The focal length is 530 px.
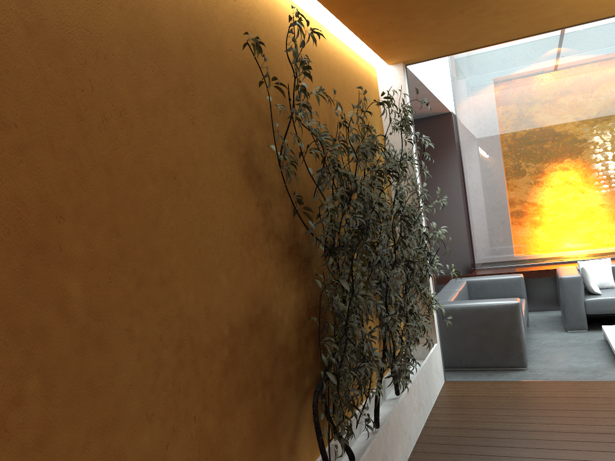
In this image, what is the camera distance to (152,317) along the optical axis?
5.81 ft

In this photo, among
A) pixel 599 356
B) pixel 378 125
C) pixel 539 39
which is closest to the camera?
pixel 378 125

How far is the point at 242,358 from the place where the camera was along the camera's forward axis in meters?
2.25

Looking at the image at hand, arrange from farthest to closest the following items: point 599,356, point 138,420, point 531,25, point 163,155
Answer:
point 599,356
point 531,25
point 163,155
point 138,420

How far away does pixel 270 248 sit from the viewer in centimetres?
260

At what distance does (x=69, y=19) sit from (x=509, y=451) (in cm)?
344

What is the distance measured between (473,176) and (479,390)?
4.31 m

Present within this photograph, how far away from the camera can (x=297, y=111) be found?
273cm

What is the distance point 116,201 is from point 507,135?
7361mm

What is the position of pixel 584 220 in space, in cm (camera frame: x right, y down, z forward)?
(397, -14, 764)

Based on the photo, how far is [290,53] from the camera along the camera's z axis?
123 inches

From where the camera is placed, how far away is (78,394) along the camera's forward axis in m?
1.46

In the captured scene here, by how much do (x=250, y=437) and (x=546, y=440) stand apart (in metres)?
2.32

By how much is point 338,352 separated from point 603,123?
258 inches

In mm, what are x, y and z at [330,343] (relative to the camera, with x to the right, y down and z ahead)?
(103, 513, 2426)

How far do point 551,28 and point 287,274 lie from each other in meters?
3.32

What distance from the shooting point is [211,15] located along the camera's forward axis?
7.68 feet

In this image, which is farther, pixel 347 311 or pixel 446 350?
pixel 446 350

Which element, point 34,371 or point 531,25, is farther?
point 531,25

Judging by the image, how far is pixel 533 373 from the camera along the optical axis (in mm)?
4954

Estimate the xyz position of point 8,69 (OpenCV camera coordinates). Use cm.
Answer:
(-77, -41, 137)

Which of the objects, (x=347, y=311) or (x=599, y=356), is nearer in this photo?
(x=347, y=311)

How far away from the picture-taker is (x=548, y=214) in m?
7.82
